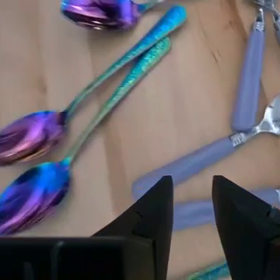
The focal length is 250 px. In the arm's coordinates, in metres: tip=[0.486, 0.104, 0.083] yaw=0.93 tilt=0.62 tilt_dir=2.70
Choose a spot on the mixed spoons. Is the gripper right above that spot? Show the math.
Mixed spoons: at (279, 117)
Where the gripper would land: (202, 193)
Error right in the image ≈ 0.059 m
Error up in the image ≈ 0.056 m
Image right, in the arm's axes = (cos(yaw), sin(yaw)) = (cos(0.93), sin(0.93)) = (0.598, 0.802)
Image up, in the arm's axes = (-sin(yaw), cos(yaw)) = (-0.802, 0.598)
Move = error right × image right + error up × image up = 0.059 × (0.598, 0.802) + 0.056 × (-0.802, 0.598) = (-0.010, 0.081) m
New position = tip + move = (0.486, 0.104) + (-0.010, 0.081) = (0.476, 0.185) m
Length of the move = √((-0.010)² + 0.081²) = 0.082 m
Lined up (within 0.02 m)? 0.082 ≥ 0.02, so no
